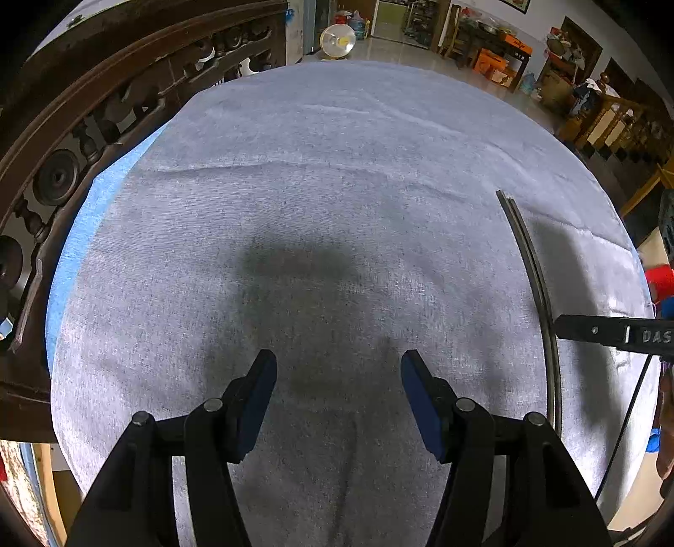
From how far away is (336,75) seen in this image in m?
0.289

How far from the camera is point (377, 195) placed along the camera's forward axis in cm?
18.7

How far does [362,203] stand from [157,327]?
0.164 m

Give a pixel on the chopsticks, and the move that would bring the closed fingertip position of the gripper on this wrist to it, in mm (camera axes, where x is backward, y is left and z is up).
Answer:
(535, 269), offset (-44, -172, 51)

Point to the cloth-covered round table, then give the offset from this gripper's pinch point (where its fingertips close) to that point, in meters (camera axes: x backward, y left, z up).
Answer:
[337, 168], offset (-0.065, 0.000, 0.133)

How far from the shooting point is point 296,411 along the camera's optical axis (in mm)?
124

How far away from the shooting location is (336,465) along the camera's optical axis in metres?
0.114

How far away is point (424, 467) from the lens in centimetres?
11.5

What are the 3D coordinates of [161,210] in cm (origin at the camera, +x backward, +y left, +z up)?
(-16.7, 14.1, 6.3)

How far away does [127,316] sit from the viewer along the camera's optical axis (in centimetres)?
13.2

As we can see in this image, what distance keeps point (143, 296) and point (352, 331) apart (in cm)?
14.1

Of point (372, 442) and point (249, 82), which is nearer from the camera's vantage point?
point (372, 442)

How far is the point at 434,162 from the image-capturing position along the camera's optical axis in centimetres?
21.3

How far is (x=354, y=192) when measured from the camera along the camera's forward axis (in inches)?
7.31

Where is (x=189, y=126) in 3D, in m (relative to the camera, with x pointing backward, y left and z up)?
(-0.216, 0.168, 0.186)

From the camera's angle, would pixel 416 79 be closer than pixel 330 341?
No

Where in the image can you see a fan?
[337, 40]

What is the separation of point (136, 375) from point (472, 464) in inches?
6.90

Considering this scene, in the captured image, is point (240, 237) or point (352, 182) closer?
point (240, 237)

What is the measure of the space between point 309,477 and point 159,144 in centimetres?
32.9
